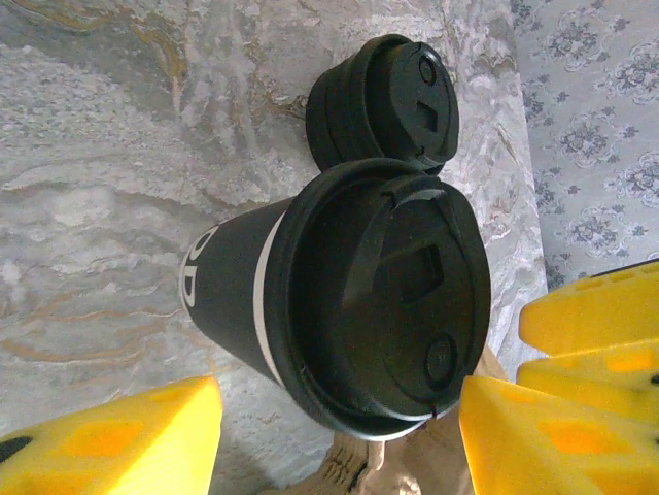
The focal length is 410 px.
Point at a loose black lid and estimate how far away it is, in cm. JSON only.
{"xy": [386, 98], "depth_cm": 21.3}
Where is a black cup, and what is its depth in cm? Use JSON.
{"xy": [371, 299], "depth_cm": 10.6}
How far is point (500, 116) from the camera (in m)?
0.415
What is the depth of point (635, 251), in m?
0.482
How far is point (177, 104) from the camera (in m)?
0.200
